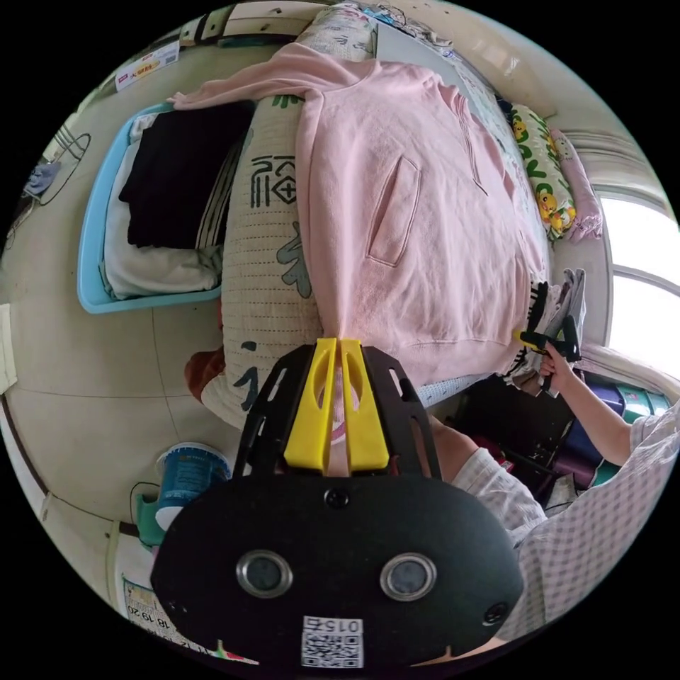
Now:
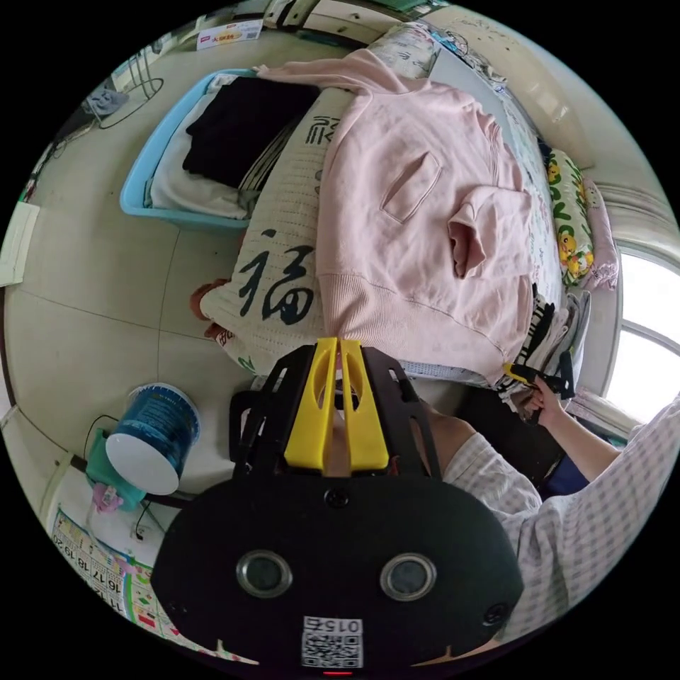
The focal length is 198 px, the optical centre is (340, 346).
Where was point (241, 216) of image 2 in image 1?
[209, 285]
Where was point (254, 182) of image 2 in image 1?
[210, 236]
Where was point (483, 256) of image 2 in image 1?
moved
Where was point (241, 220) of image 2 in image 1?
[211, 289]
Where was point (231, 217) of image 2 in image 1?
[198, 290]
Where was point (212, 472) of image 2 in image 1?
hidden
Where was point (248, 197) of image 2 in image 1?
[209, 253]
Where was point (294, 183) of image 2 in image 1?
[256, 274]
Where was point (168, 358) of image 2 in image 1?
[182, 419]
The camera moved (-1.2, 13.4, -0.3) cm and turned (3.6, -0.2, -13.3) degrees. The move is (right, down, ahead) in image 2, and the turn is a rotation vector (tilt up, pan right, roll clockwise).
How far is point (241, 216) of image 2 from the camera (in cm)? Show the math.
In image 1: (209, 285)
Lens distortion: too large to triangulate
Estimated depth: about 37.2 cm
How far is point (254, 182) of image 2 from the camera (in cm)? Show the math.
In image 1: (210, 236)
Lens distortion: too large to triangulate
Estimated depth: about 37.5 cm
